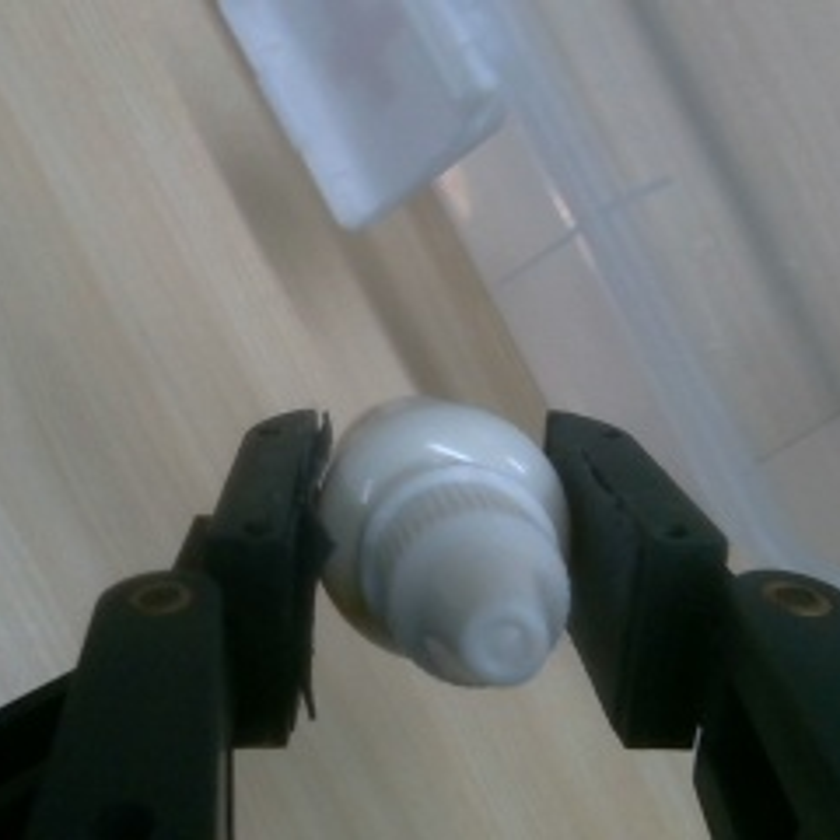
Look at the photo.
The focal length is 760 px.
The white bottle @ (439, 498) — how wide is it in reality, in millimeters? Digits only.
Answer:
26
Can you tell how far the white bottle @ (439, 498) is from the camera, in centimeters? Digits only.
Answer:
8.0
